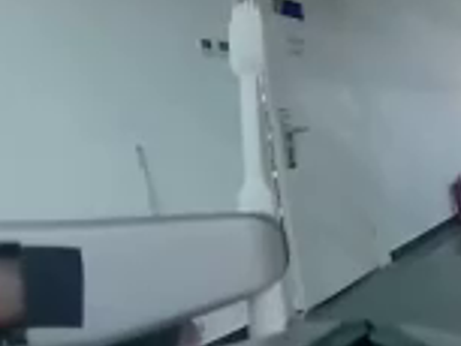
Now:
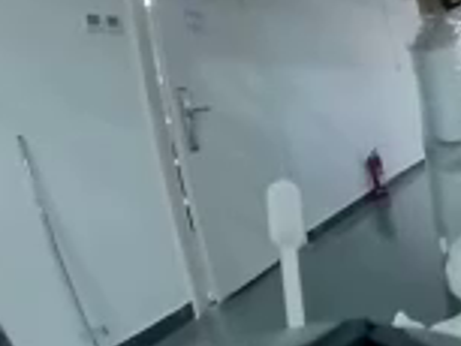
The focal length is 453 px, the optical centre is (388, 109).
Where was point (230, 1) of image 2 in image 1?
[329, 28]
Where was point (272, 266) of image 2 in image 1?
[356, 281]
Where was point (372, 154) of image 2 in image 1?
[457, 179]
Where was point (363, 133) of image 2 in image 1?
[449, 158]
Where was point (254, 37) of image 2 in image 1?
[351, 63]
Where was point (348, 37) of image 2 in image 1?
[438, 64]
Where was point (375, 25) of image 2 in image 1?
out of view
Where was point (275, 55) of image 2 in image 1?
[370, 80]
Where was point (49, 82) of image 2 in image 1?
[166, 99]
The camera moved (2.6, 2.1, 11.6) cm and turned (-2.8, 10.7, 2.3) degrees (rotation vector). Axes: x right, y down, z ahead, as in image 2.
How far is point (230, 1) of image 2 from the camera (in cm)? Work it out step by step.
Same point in image 1: (329, 28)
Lens distortion: too large to triangulate
Depth ≈ 271.2 cm
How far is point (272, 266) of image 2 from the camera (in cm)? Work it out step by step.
Same point in image 1: (356, 281)
Lens distortion: too large to triangulate
Depth ≈ 254.9 cm
